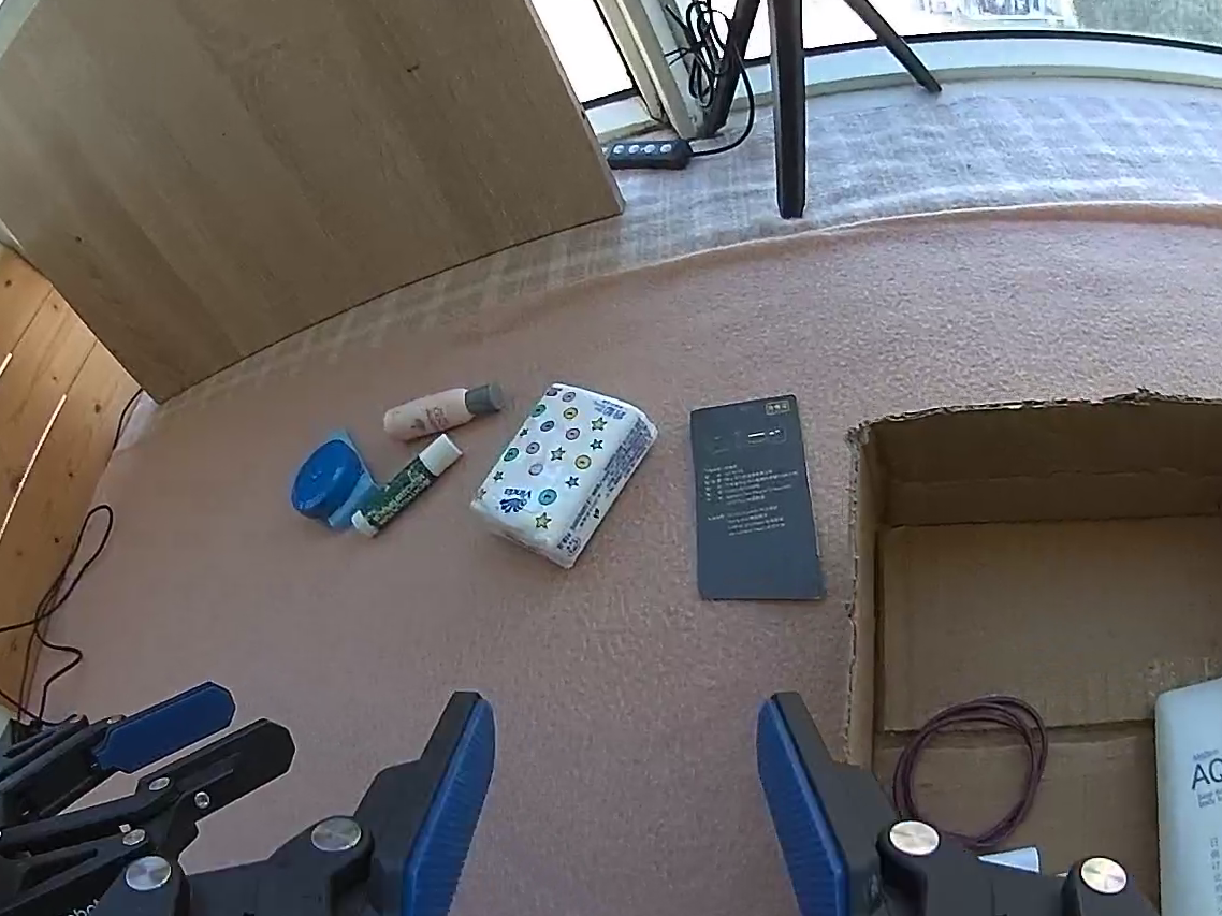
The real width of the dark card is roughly 49 millimeters.
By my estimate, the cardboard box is 177 millimeters from the camera.
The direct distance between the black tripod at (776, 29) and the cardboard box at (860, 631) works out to 328 millimeters.
